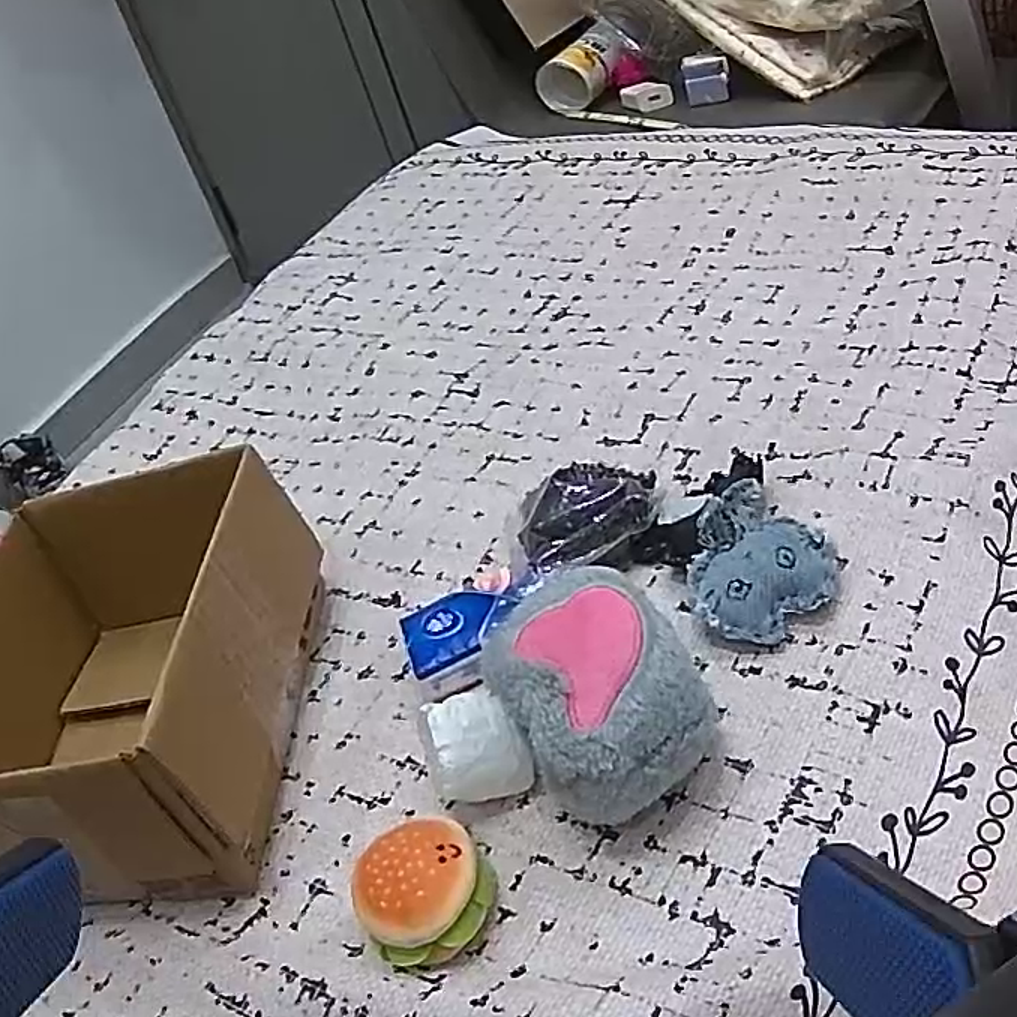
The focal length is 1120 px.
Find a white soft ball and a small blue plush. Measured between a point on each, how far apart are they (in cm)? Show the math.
White soft ball: at (480, 749), depth ≈ 43.7 cm
Small blue plush: at (765, 573), depth ≈ 45.6 cm
Gap in the image plane ≈ 13.9 cm
Depth gap = 45.6 - 43.7 = 1.9 cm
Total distance = √(gap in the image plane² + depth gap²) = √(13.9² + 1.9²) = 14.0 cm
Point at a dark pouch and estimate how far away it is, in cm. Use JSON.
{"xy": [593, 506], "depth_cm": 51.7}
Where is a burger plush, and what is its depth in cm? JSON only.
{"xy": [428, 891], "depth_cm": 39.5}
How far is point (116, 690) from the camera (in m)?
0.596
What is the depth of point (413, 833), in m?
0.419
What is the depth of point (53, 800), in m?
0.424
